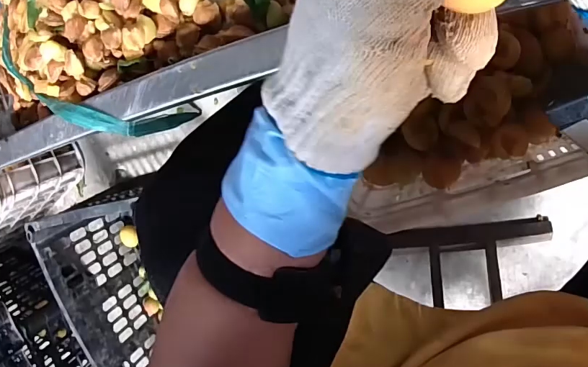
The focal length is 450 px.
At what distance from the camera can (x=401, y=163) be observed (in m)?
0.565

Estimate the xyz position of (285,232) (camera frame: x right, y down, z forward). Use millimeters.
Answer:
(-4, 23, 205)

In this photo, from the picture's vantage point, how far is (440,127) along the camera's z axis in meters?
0.521

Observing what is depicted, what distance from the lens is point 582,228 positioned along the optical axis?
0.652 m

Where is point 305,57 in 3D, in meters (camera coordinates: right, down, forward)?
(0.004, -0.048, 0.166)

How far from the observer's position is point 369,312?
36.0cm

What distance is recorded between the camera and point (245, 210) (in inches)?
7.93

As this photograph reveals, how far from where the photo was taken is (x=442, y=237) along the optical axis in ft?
2.376

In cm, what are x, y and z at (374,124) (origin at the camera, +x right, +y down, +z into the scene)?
(3.3, -2.4, 17.8)

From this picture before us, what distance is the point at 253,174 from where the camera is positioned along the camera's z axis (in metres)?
0.193

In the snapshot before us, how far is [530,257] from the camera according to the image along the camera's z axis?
2.347 feet

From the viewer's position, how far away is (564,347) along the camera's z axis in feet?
0.890
